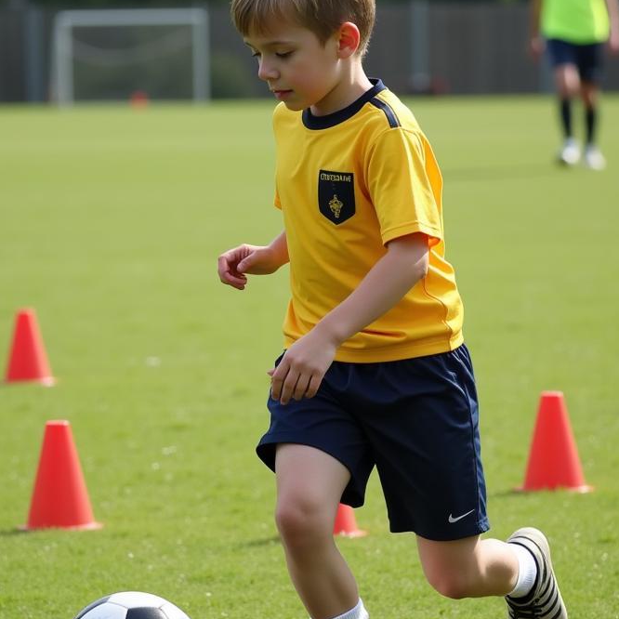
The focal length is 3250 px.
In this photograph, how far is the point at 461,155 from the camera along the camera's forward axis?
44.0m

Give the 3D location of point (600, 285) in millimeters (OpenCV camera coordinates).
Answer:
(1927, -156, 21529)

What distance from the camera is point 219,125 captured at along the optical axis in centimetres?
6221

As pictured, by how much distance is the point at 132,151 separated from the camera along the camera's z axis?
158 ft

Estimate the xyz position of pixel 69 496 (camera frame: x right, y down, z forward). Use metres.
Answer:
(-0.83, 0.65, 11.18)

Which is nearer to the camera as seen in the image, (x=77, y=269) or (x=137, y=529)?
(x=137, y=529)

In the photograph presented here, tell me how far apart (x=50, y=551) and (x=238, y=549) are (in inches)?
24.2

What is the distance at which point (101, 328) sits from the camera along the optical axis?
1914cm

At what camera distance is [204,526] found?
11.1 metres

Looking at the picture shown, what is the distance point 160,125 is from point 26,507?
51869mm

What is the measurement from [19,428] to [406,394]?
23.2 feet

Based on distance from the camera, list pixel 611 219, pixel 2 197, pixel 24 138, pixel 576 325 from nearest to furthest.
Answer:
pixel 576 325 → pixel 611 219 → pixel 2 197 → pixel 24 138

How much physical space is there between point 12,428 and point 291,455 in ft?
23.1

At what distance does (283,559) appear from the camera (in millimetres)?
10300

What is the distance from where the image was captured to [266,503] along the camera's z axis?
11.8 meters

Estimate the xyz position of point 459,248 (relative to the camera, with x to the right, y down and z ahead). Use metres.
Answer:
(1.17, -0.47, 25.32)

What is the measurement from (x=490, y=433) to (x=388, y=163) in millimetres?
6471

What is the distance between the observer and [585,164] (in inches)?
1557

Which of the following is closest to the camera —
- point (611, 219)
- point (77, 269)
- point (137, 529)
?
point (137, 529)

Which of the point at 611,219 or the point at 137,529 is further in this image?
the point at 611,219

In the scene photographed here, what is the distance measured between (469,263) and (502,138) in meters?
27.6

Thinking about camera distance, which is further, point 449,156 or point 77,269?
point 449,156

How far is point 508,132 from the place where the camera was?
53880mm
